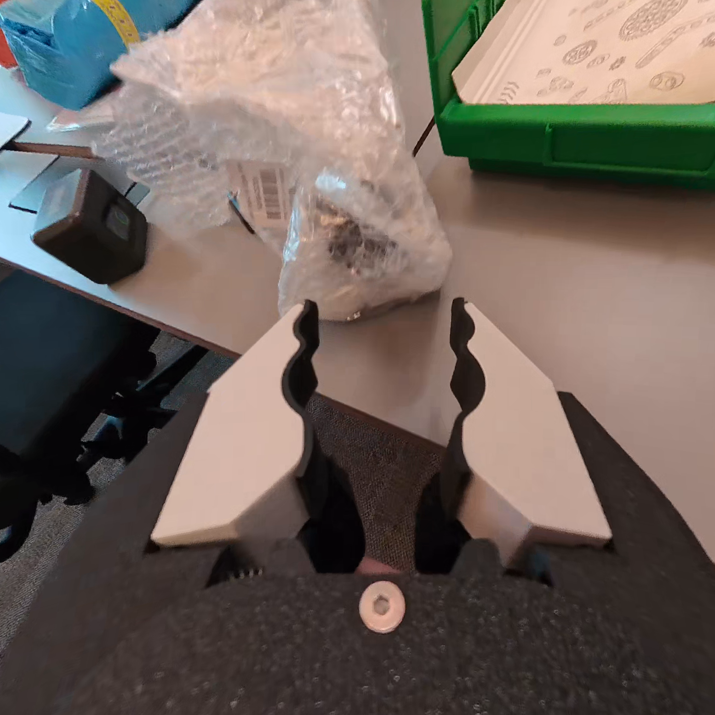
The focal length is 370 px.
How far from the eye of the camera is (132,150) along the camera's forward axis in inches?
10.32

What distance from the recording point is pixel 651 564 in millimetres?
55

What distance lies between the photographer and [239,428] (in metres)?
0.09

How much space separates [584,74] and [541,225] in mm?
91

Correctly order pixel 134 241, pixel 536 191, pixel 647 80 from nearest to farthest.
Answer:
pixel 647 80, pixel 536 191, pixel 134 241

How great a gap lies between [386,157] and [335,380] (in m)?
0.12

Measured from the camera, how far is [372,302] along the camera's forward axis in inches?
8.03

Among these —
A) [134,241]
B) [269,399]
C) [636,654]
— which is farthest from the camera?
[134,241]

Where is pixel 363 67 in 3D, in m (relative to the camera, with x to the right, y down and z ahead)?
(0.003, -0.131, 0.163)

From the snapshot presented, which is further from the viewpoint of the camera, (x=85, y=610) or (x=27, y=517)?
(x=27, y=517)

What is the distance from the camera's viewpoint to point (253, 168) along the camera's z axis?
18.7 cm

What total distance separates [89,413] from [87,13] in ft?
1.93

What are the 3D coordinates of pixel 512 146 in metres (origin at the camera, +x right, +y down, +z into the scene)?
(0.087, -0.118, 0.196)

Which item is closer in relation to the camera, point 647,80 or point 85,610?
point 85,610

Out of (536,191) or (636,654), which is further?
(536,191)

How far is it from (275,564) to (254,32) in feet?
0.76

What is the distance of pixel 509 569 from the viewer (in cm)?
6.6

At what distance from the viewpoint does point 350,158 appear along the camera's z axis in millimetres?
153

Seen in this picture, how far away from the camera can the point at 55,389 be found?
2.227 ft

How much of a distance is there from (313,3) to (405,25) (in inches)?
10.53

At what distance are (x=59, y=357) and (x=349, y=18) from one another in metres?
0.77

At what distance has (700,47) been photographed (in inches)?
6.02

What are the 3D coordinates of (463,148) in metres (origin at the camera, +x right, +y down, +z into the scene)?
(0.064, -0.125, 0.212)
